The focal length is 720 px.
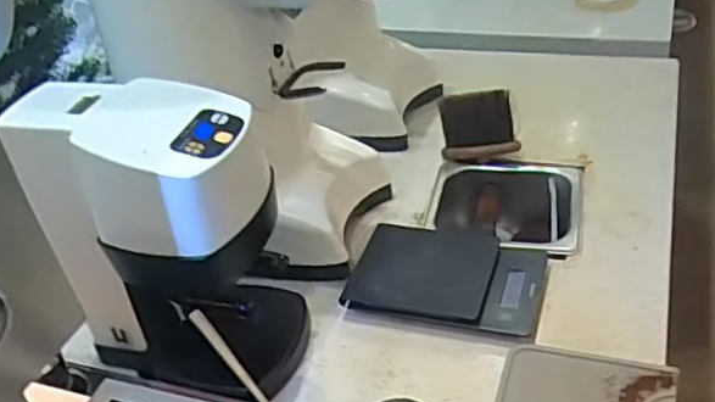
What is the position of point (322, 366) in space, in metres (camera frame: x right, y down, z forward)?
(-0.033, 0.152, 0.669)

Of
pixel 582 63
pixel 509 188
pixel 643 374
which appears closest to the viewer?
pixel 643 374

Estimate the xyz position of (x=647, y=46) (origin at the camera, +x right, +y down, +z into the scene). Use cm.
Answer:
(42.3, -22.5, 104.9)

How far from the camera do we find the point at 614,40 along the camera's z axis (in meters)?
1.072

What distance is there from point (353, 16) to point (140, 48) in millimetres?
316

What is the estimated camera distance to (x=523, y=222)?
0.867 meters

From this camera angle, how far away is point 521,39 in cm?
108.6

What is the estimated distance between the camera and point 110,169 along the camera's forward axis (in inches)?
20.61

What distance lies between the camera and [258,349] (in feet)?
2.186

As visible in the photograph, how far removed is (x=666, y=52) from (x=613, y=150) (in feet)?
0.936

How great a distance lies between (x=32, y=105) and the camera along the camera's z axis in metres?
0.578

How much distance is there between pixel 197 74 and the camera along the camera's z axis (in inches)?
27.44

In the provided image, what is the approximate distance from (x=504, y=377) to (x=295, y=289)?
9.19 inches

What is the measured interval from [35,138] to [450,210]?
48.2cm

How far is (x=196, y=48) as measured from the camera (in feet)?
2.217

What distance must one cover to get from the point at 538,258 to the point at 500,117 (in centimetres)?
22.2

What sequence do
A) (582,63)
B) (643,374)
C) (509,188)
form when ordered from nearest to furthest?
(643,374) < (509,188) < (582,63)

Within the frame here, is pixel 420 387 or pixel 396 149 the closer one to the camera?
pixel 420 387

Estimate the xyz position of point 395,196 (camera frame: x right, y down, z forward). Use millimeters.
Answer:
(44, -5, 835)

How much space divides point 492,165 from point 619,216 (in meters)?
0.159

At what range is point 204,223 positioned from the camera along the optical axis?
532 mm

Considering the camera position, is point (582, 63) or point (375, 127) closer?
point (375, 127)

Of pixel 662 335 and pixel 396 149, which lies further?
pixel 396 149
